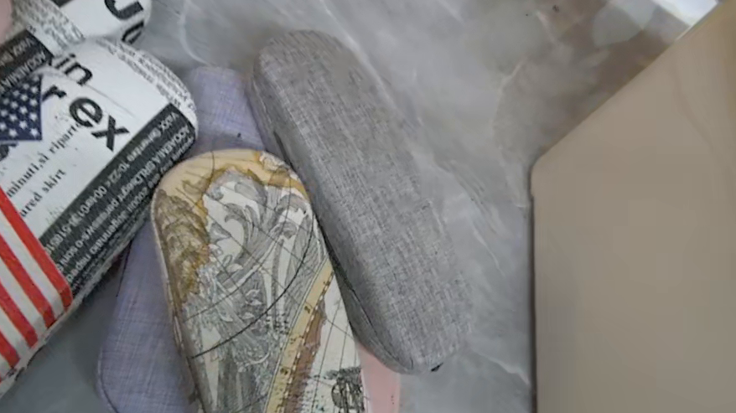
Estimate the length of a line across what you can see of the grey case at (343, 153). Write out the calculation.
Actual span ~ 15.6 cm
Edge pixels: (284, 33), (445, 359)
Apparent span = sqrt((445 - 284)**2 + (359 - 33)**2) = 364 px
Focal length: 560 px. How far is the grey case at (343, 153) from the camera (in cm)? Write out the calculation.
Distance from the camera = focal length * actual span / apparent span = 560 * 15.6 / 364 = 24.0 cm
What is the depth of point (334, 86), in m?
0.258
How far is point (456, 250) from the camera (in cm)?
35.1
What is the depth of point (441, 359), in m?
0.245
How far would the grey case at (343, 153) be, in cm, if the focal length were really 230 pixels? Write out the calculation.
Distance from the camera = focal length * actual span / apparent span = 230 * 15.6 / 364 = 9.9 cm
